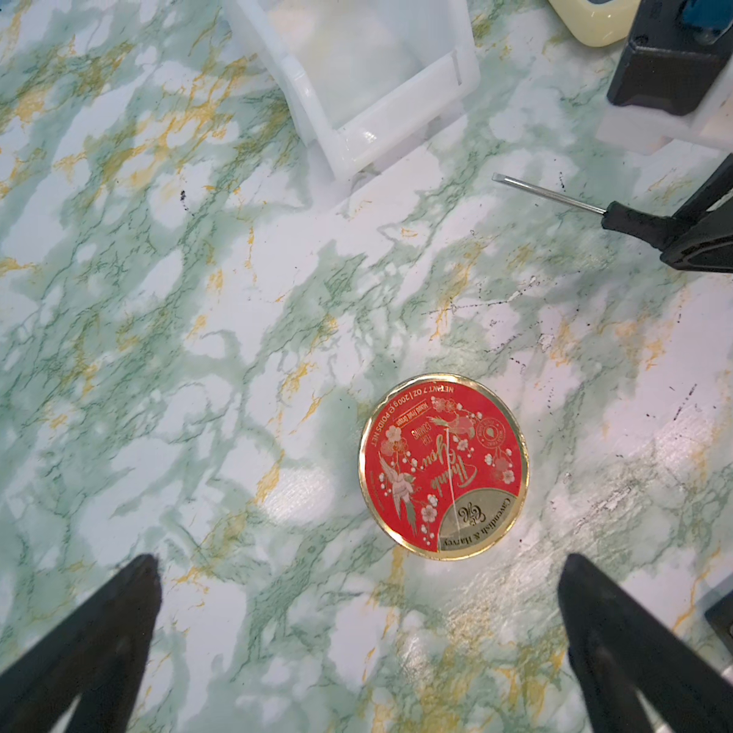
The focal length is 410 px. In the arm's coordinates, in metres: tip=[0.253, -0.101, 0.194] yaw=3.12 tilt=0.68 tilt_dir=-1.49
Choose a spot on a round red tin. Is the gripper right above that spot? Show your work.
Round red tin: pixel (442, 466)
Spot straight below the gripper: (370, 491)
Error right in the picture ≈ 0.042 m
Error up in the picture ≈ 0.013 m
Picture right, in the arm's axes = (cos(yaw), sin(yaw)) = (cos(3.12), sin(3.12)) = (-1.000, 0.022)
Picture up, in the arm's axes = (-sin(yaw), cos(yaw)) = (-0.022, -1.000)
Move = error right × picture right + error up × picture up = 0.042 × (-1.000, 0.022) + 0.013 × (-0.022, -1.000) = (-0.042, -0.012) m
New position = tip + move = (0.253, -0.101) + (-0.042, -0.012) = (0.211, -0.113) m
Length of the move = √((-0.042)² + (-0.012)²) = 0.044 m
Lined up (within 0.02 m)? 0.044 ≥ 0.02, so no
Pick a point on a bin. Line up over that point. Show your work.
Bin: pixel (398, 115)
Spot straight below the gripper: (370, 491)
Error right in the picture ≈ 0.022 m
Error up in the picture ≈ 0.229 m
Picture right, in the arm's axes = (cos(yaw), sin(yaw)) = (cos(3.12), sin(3.12)) = (-1.000, 0.022)
Picture up, in the arm's axes = (-sin(yaw), cos(yaw)) = (-0.022, -1.000)
Move = error right × picture right + error up × picture up = 0.022 × (-1.000, 0.022) + 0.229 × (-0.022, -1.000) = (-0.027, -0.229) m
New position = tip + move = (0.253, -0.101) + (-0.027, -0.229) = (0.226, -0.330) m
Length of the move = √((-0.027)² + (-0.229)²) = 0.231 m
Lined up to begin with (within 0.02 m)? 0.231 ≥ 0.02, so no
